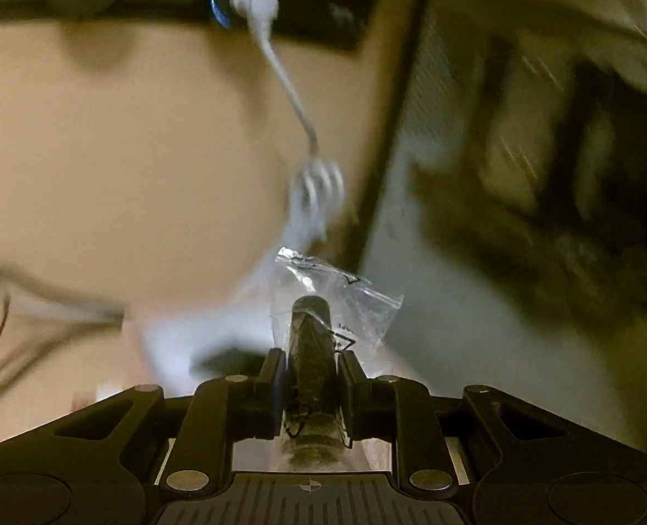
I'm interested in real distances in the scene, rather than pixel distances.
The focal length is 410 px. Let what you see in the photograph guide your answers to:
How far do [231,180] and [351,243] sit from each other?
134 mm

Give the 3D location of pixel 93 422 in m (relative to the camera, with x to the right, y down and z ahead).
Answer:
(-0.048, 0.034, 0.074)

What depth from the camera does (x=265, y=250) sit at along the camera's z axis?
44.5 cm

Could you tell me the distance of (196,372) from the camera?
0.374 m

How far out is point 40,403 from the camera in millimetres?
286

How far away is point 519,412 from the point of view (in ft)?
0.266

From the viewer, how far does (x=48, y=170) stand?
283 millimetres

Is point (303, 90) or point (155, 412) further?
point (303, 90)

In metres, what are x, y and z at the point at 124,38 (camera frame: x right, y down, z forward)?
(-0.155, -0.177, 0.267)

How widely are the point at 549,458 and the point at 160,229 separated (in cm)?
36.7

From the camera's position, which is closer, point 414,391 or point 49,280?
point 414,391

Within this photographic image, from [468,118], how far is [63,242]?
0.365m

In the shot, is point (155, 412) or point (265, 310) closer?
point (155, 412)

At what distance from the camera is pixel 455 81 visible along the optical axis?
12.53 inches

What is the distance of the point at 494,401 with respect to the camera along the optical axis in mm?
87

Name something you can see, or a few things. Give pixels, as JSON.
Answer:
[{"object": "clear plastic bag", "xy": [314, 338]}]

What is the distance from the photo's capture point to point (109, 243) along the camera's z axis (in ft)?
1.131

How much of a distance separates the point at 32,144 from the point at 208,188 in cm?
17.0
